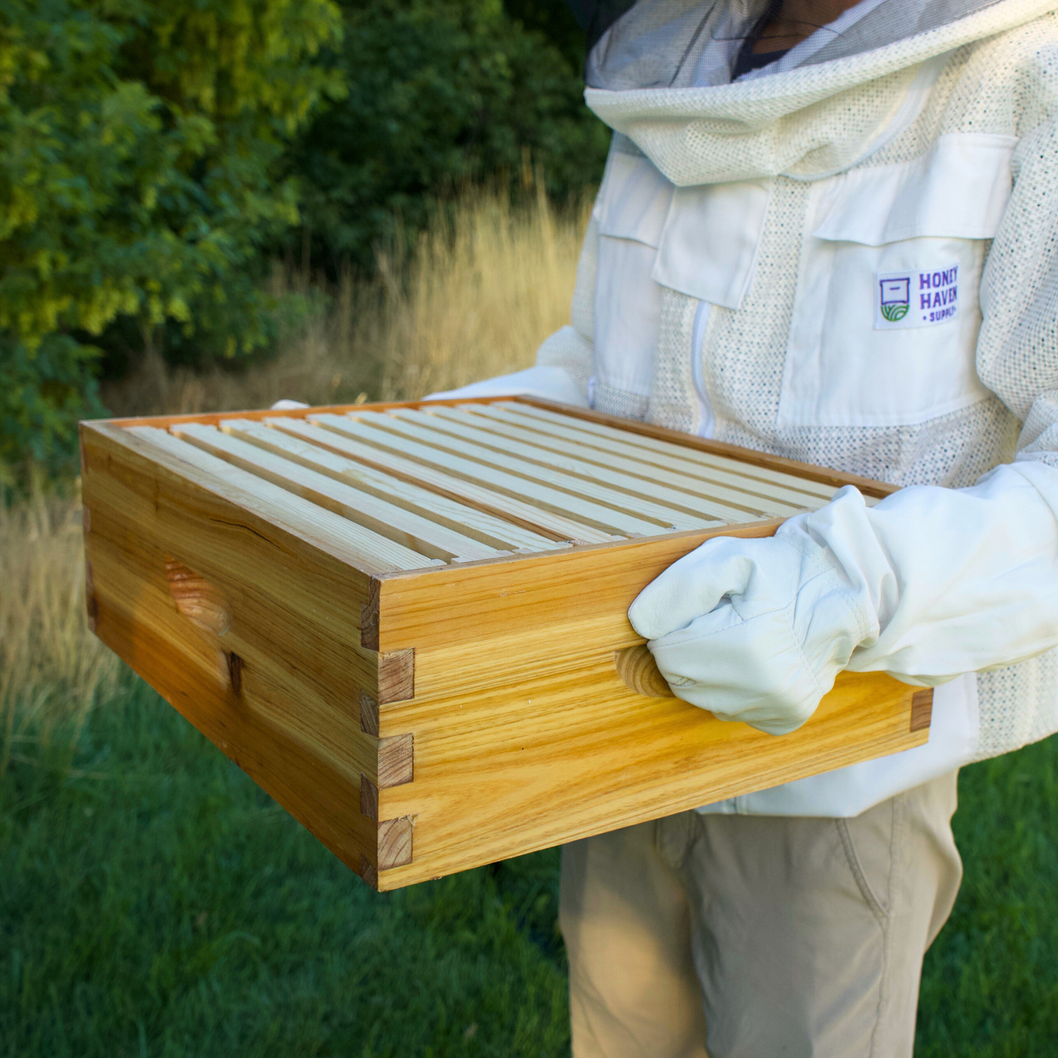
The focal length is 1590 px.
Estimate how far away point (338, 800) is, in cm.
96.1
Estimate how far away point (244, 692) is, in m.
1.060
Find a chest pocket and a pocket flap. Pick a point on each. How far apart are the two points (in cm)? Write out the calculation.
Chest pocket: pixel (895, 288), depth ≈ 116.0 cm
Pocket flap: pixel (925, 194), depth ≈ 113.9 cm
Gap in the image plane ≈ 6.6 cm
Depth gap = 116.0 − 113.9 = 2.1 cm
Total distance = √(gap in the image plane² + depth gap²) = √(6.6² + 2.1²) = 6.9 cm
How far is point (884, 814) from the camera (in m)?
1.203
